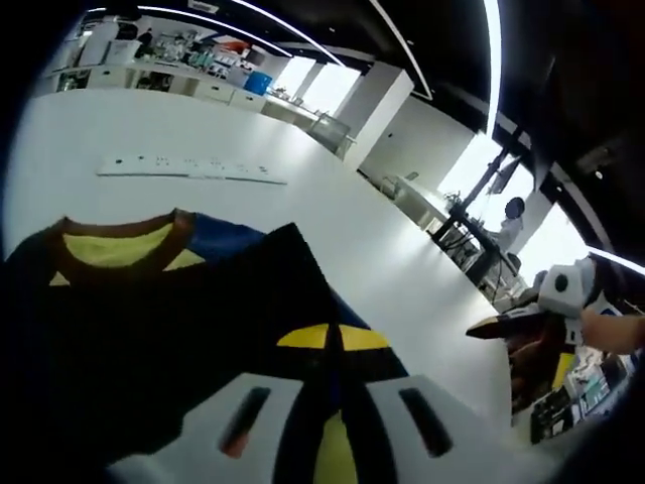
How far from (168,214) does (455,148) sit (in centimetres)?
515.3

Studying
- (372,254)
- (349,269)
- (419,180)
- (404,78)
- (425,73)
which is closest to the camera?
(349,269)

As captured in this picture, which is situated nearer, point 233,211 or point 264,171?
point 233,211

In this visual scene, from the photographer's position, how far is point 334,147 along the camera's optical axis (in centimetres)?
256.3

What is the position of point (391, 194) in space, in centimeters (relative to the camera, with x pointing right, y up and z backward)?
(91.1, 63.4, -310.1)

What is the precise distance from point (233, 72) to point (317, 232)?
9.390 ft

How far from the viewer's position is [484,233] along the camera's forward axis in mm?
604

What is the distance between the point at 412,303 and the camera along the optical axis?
266mm

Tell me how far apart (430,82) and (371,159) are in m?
2.483

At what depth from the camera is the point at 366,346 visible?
0.090 m

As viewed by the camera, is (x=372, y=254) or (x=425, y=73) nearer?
(x=372, y=254)

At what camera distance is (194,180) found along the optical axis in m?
0.209

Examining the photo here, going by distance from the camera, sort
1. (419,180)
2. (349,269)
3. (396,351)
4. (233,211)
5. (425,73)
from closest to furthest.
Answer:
(396,351) → (233,211) → (349,269) → (425,73) → (419,180)

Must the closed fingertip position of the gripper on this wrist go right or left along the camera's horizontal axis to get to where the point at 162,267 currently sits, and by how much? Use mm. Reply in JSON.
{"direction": "left", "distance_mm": 116}

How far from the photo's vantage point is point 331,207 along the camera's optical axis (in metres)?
0.364

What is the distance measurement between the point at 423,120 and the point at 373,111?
5.045 ft

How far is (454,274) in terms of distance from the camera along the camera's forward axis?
1.585ft

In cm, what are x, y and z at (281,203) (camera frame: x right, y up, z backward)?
(-6.8, 4.5, -28.4)

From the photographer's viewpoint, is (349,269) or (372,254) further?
(372,254)

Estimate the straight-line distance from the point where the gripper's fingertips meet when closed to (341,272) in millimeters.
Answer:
111

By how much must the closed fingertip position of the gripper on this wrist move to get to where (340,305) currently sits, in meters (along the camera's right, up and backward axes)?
(0.010, -0.008, -0.048)

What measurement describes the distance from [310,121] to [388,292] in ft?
10.112

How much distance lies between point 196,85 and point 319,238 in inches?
84.66

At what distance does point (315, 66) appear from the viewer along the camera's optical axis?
16.637 ft

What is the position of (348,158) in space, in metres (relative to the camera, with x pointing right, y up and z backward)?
(0.348, 1.611, -4.238)

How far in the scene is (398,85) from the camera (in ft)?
11.157

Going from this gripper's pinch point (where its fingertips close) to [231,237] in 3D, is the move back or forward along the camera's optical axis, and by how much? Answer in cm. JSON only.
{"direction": "forward", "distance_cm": 5.1}
